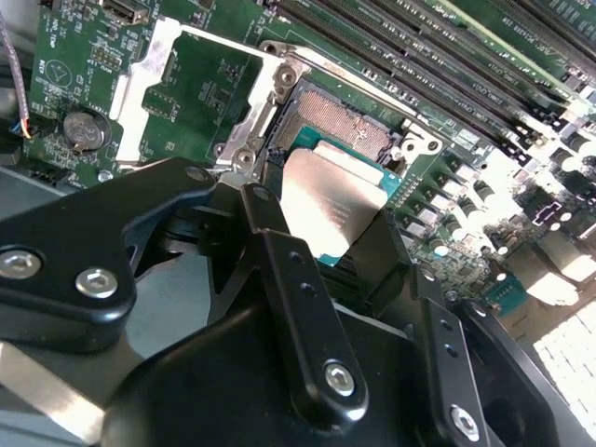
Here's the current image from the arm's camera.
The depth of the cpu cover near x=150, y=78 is 12.9 cm.
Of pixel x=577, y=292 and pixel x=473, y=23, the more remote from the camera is pixel x=577, y=292.
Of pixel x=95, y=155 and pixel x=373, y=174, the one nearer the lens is pixel x=373, y=174.
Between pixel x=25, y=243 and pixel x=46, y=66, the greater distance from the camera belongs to pixel x=46, y=66.
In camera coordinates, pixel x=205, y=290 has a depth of 20.5 cm.
